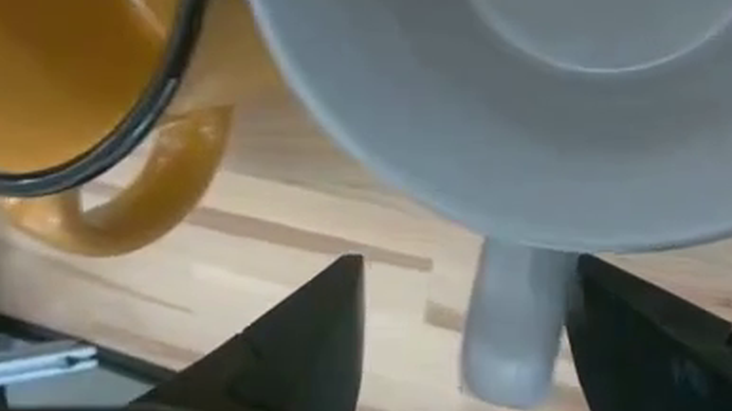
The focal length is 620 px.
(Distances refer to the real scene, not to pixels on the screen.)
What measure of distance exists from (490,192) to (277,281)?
333 mm

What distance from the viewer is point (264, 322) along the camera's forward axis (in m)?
0.078

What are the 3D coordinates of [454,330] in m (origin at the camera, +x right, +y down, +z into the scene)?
(0.054, 0.075, 0.372)

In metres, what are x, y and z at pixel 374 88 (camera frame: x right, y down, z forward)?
(0.002, -0.019, 0.100)

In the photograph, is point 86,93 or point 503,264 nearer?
point 503,264

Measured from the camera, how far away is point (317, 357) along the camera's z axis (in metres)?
0.072

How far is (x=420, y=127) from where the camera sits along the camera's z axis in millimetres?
99

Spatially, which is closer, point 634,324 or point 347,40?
point 634,324

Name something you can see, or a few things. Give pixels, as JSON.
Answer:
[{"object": "white mug", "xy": [592, 16]}]

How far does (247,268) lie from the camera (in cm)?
41.6

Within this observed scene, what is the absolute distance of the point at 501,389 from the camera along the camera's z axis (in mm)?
106

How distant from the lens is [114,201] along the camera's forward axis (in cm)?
17.3

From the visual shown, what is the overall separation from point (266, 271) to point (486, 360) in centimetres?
31.7

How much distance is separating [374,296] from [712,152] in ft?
1.019

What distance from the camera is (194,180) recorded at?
18.8 centimetres

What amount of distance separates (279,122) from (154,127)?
0.326ft

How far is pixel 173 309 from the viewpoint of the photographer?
45.6 centimetres
